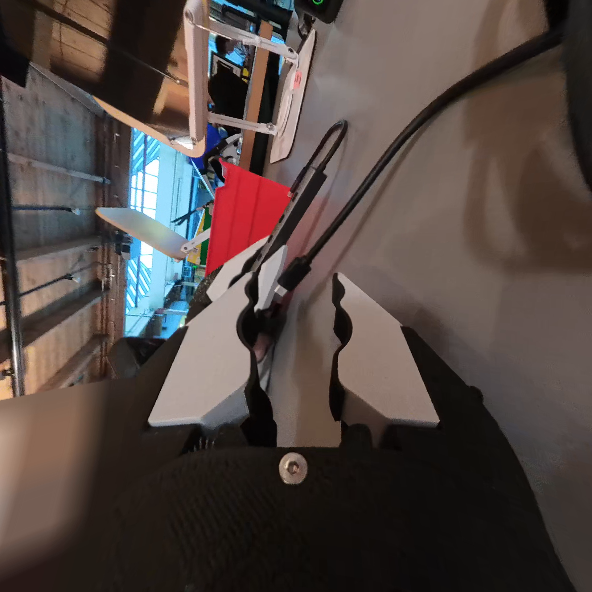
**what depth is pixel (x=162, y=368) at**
7.7 centimeters

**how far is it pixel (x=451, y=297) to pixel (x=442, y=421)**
5.4 centimeters

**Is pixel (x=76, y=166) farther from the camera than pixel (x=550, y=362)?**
Yes

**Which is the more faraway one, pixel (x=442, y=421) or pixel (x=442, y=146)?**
Pixel (x=442, y=146)

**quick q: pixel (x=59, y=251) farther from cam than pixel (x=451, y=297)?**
Yes

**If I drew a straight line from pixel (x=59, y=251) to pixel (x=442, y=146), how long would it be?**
552.1 centimeters

